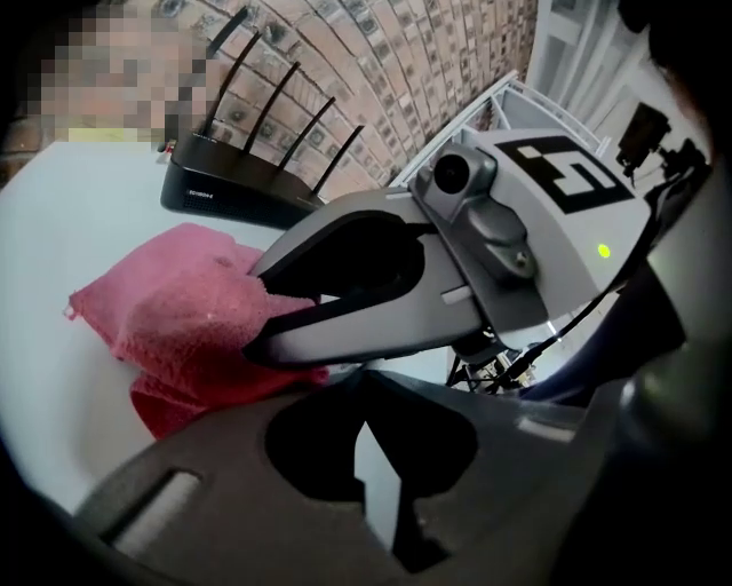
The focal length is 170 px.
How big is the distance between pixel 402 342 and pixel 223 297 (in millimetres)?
82

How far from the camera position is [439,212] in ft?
0.315

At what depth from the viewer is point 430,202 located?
0.323 ft

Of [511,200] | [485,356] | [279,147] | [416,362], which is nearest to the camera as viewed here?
[511,200]

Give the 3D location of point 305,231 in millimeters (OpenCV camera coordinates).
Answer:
(-38, -36, 106)

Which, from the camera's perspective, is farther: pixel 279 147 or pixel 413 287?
pixel 279 147

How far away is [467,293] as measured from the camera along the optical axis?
0.264 ft

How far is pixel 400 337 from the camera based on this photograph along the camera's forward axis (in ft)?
0.250

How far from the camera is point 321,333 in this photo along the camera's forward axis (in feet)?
0.261

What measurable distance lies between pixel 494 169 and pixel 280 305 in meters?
0.143

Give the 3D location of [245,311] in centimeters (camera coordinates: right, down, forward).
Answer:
(-5.4, 1.1, 6.9)

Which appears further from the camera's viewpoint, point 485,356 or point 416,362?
point 416,362

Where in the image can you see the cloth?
(184, 316)

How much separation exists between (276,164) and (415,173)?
1.974 ft

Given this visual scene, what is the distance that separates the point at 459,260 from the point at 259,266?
0.119m

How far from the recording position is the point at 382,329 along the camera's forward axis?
0.256 ft

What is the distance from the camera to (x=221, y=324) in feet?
0.188

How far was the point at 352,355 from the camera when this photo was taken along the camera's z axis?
0.076 meters
